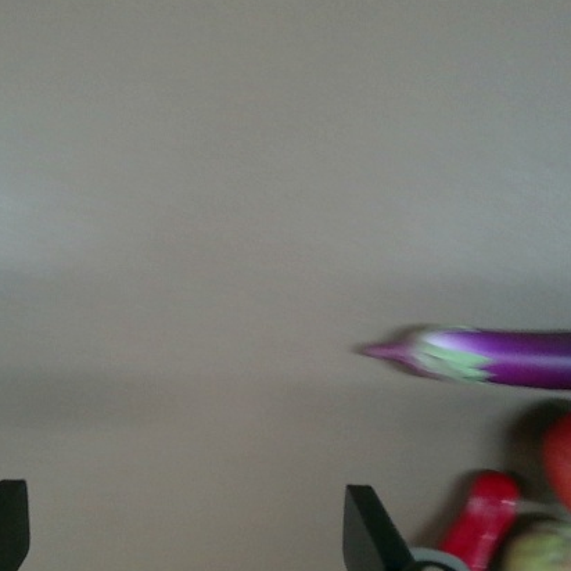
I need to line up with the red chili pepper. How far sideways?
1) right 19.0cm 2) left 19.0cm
1) right 19.0cm
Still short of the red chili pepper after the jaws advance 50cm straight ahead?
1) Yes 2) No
2) No
